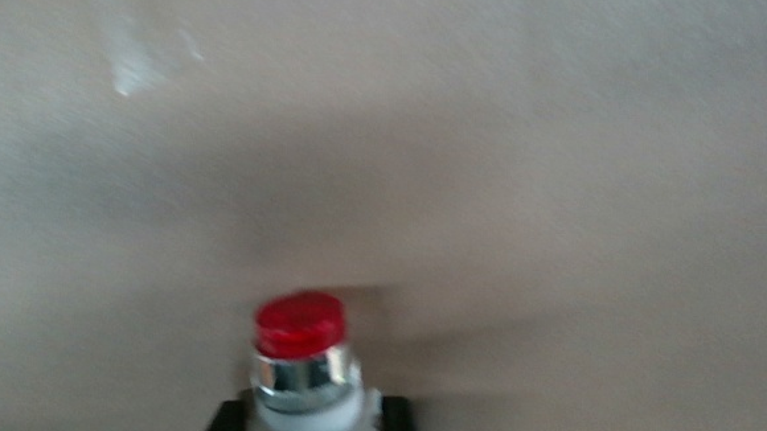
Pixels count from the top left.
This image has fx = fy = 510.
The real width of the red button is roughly 0.02 m.
